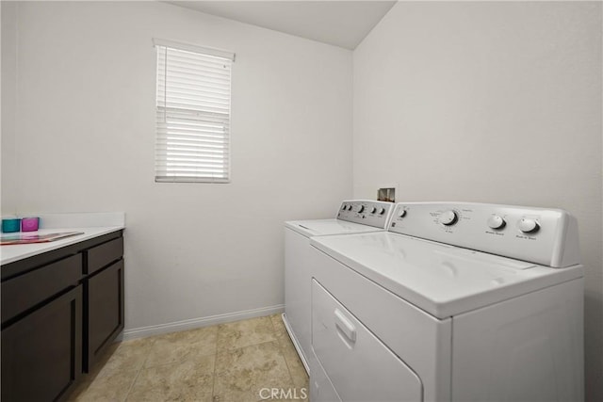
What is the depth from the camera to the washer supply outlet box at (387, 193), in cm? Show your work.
Edge pixels: (376, 194), (395, 194)
Real span across the view ≈ 14.9 cm
Apparent span = 395 − 376 = 19 px
Focal length ≈ 210 px
Depth = focal length × real span ÷ apparent span = 210 × 14.9 ÷ 19 = 164.7 cm
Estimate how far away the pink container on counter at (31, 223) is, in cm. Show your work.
Edge pixels: (20, 224), (39, 224)
Real span across the view ≈ 11.4 cm
Apparent span = 39 − 20 = 19 px
Depth = focal length × real span ÷ apparent span = 210 × 11.4 ÷ 19 = 126.0 cm
